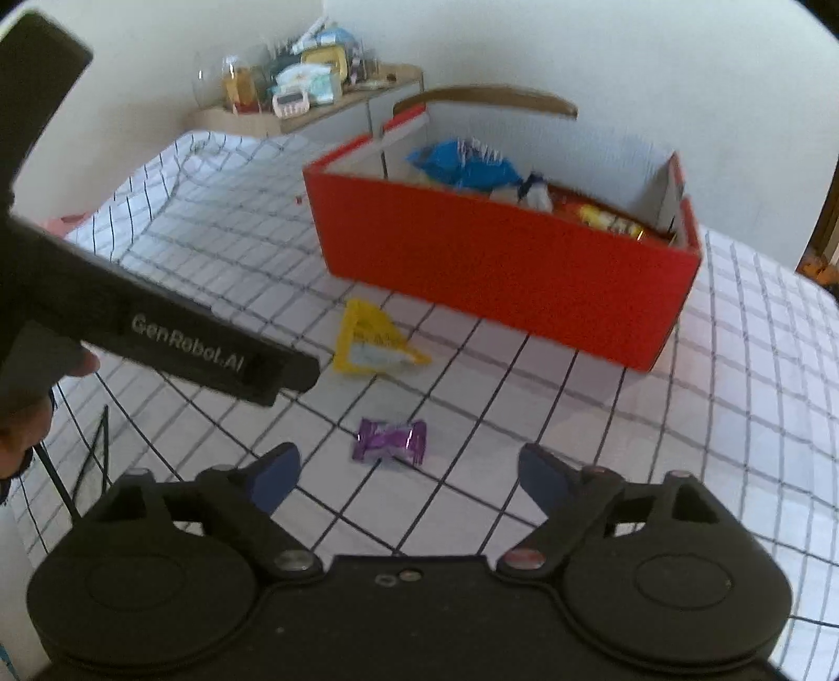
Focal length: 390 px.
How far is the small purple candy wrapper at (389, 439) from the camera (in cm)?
23.7
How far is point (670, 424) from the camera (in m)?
0.22
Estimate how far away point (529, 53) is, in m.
0.78
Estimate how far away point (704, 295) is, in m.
0.30
